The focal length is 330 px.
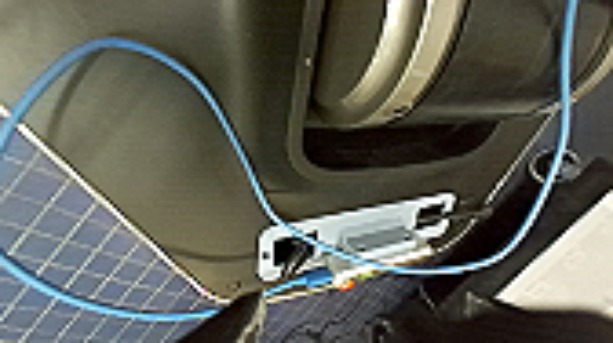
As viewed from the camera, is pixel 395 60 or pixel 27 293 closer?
pixel 395 60

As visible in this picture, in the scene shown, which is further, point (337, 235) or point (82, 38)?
point (337, 235)

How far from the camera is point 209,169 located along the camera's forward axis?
21.5 centimetres

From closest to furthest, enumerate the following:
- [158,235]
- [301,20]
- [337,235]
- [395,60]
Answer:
[395,60] → [301,20] → [158,235] → [337,235]

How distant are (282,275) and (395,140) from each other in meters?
0.155

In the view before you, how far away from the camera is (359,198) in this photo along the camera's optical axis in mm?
287

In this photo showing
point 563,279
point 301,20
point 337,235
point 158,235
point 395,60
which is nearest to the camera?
point 395,60

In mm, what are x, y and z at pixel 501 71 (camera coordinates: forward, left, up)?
(164, -102, 55)

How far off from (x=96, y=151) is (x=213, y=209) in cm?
8.0

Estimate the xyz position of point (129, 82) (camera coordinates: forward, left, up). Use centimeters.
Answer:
(17.5, 9.2, 5.3)

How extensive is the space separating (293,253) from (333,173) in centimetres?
7.3

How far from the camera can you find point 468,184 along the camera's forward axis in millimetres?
352

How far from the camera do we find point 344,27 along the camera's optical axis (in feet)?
0.528

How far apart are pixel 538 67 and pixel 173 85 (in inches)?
7.90

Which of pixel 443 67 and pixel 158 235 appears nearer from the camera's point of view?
pixel 443 67

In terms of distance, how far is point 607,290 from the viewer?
84.4 centimetres

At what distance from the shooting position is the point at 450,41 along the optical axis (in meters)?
0.139

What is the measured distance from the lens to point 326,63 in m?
0.180

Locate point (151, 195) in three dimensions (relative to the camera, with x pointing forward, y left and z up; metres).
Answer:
(0.204, 0.094, -0.009)

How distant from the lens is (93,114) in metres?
0.173

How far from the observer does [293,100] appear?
0.617 ft

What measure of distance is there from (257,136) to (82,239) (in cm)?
49.0

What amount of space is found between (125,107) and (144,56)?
29mm
